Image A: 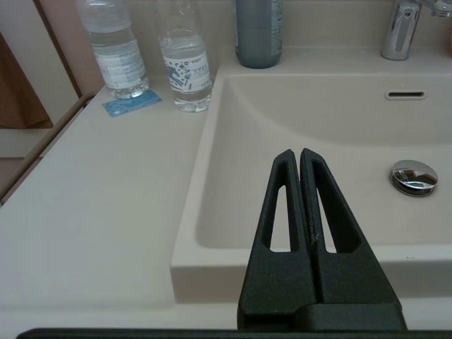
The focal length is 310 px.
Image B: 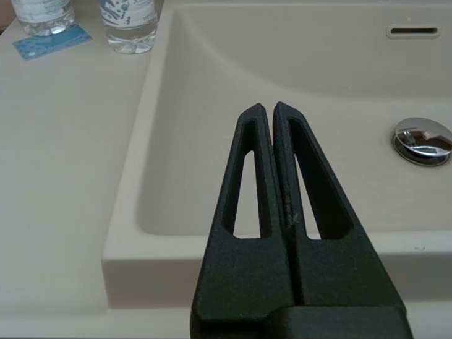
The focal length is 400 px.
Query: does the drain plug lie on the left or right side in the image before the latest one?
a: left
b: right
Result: b
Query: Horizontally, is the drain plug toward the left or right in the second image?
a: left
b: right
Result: b
